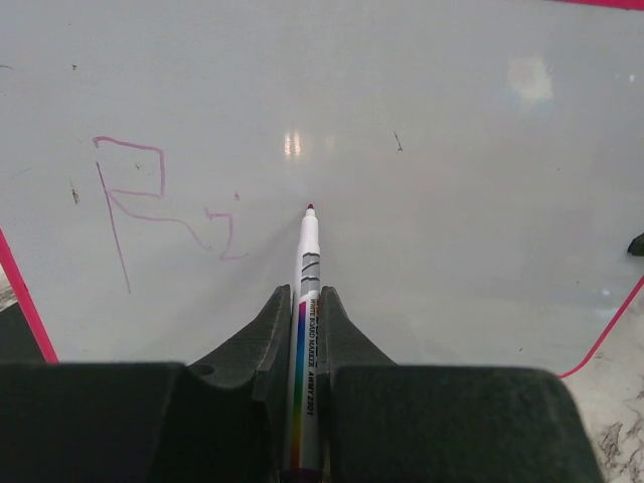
**Estimate the distance from the camera to the spot at pixel (604, 78). Report lengths in inches. Leave out the unit.**
7.6

**what depth is the spot at pixel (575, 235) at
Report lengths in inches. Leave out the unit.**
10.1

**Has the spot at pixel (415, 359) got more than 9 in of space between it and the camera? (yes/no)**
yes

**Does the spot at pixel (100, 150) lie farther from the camera than the spot at pixel (449, 168)? (yes/no)**
no

**Given 4.7 in, is the spot at pixel (218, 276) nearer the camera than that? (yes/no)**
no

**Depth to the spot at pixel (460, 171), please. Report lengths in inches. Leave out the unit.**
8.1

